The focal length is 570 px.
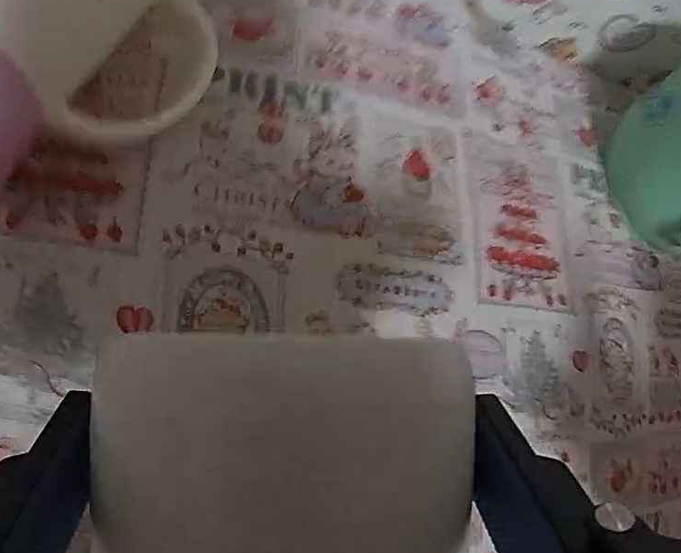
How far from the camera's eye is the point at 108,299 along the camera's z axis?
0.505 ft

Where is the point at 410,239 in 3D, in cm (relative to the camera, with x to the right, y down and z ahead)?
(2.5, -1.3, 20.2)

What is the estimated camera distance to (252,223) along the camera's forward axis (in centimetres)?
17.9

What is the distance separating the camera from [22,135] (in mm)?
120

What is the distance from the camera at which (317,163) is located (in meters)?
0.195

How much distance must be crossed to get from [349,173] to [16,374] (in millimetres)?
128

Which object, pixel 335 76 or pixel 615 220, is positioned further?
pixel 615 220

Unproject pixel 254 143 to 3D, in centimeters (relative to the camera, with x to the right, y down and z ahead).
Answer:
(-2.9, -4.5, 18.6)

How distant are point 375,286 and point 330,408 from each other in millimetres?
100

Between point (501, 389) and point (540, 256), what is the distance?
6.1 cm

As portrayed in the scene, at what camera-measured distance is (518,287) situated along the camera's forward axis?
0.717 feet

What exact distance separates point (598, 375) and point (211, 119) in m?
0.187

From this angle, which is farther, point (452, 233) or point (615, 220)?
point (615, 220)

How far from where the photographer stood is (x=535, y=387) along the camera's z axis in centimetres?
21.0

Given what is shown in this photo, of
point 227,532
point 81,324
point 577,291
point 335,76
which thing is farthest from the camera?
point 577,291

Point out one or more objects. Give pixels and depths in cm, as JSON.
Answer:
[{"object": "patterned tablecloth", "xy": [244, 207], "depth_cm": 17.9}]

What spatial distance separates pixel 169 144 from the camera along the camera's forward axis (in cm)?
17.3

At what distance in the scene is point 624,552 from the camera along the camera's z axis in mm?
68
